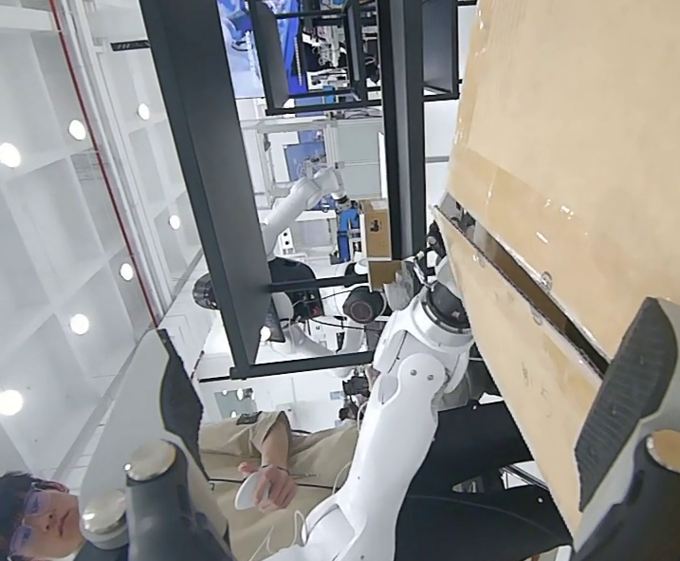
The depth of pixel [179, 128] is 65.4 centimetres.
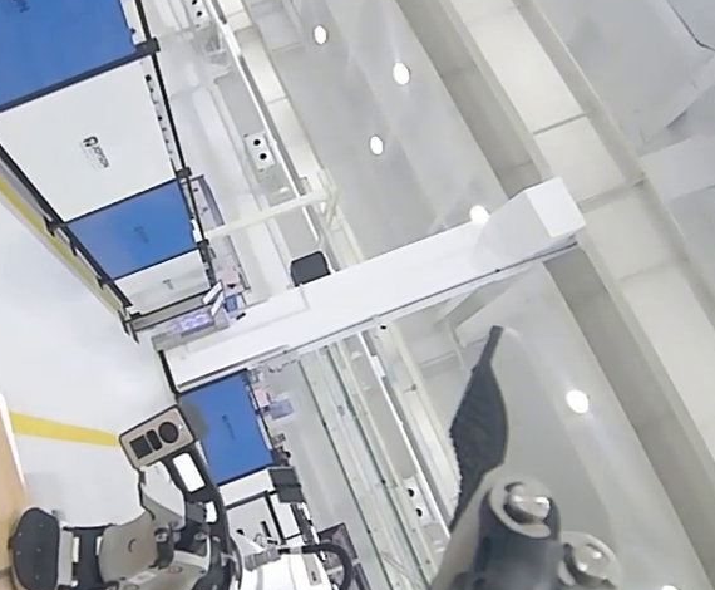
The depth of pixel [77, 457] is 294.4 centimetres.
